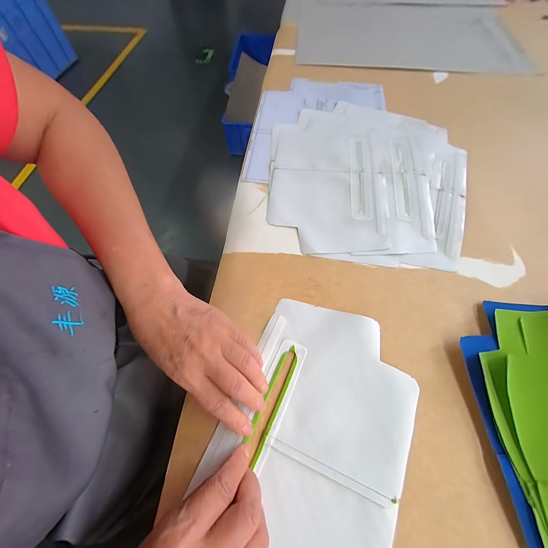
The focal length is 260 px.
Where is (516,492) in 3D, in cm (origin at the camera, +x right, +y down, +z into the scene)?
(21.0, 18.9, 22.7)

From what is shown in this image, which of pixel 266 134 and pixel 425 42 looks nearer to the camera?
pixel 266 134

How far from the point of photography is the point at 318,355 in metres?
0.289

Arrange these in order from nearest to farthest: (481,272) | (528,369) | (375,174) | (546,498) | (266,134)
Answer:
(546,498) < (528,369) < (481,272) < (375,174) < (266,134)

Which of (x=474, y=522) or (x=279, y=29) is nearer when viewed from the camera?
(x=474, y=522)

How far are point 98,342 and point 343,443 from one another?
23.3cm

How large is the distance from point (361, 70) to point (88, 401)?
73.8 centimetres

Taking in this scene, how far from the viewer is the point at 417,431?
257 millimetres

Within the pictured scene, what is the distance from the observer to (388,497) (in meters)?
0.230

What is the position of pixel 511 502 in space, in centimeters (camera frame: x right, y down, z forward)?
(20.6, 19.8, 22.7)

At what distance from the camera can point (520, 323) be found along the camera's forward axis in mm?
299

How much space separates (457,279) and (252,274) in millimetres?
262

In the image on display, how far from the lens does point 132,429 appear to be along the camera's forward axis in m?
0.251

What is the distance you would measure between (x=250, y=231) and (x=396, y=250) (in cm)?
20.0

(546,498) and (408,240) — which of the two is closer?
(546,498)

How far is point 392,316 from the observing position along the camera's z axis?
31.3 centimetres

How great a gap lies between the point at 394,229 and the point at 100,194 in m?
0.354

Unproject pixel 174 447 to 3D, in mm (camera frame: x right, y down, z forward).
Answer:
(-95, 165, 250)

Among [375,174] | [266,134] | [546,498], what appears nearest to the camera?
[546,498]

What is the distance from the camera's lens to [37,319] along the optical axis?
17.5 centimetres

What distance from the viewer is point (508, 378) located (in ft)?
0.879

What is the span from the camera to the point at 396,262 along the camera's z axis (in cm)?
34.8

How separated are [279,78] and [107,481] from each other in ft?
2.584
